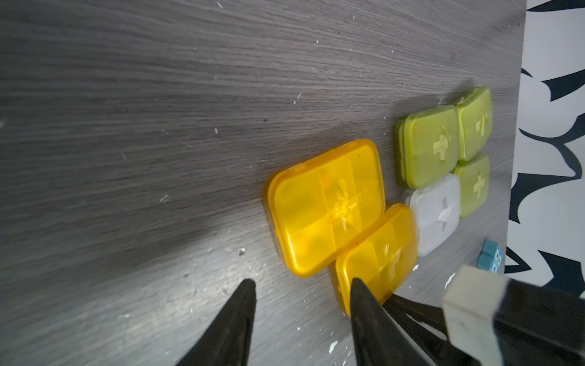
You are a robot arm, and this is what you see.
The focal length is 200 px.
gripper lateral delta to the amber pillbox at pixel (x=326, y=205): Right by 0.02 meters
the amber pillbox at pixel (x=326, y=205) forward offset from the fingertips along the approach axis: 0.05 meters
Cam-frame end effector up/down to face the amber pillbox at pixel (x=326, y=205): Up
